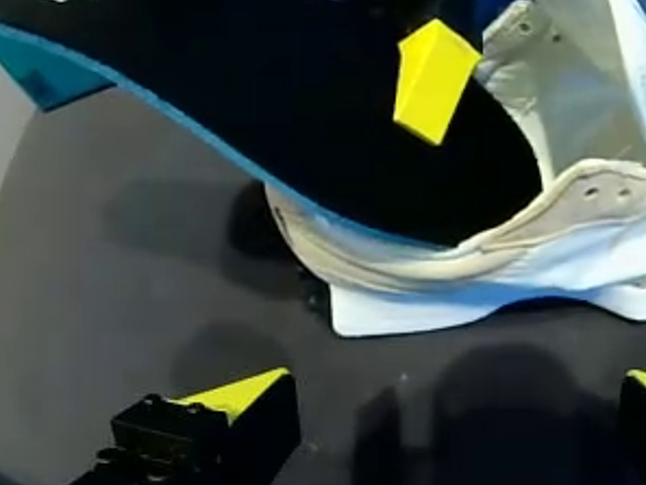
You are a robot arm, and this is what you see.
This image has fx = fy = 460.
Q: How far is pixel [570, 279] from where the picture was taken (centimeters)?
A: ~16.2 cm
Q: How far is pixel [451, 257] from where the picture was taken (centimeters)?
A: ~15.2 cm
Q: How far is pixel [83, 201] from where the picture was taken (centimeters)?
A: ~37.4 cm
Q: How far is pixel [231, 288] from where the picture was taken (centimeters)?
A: ~27.8 cm
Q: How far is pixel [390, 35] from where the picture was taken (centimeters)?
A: ~15.4 cm
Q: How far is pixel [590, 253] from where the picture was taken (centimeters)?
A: ~15.0 cm
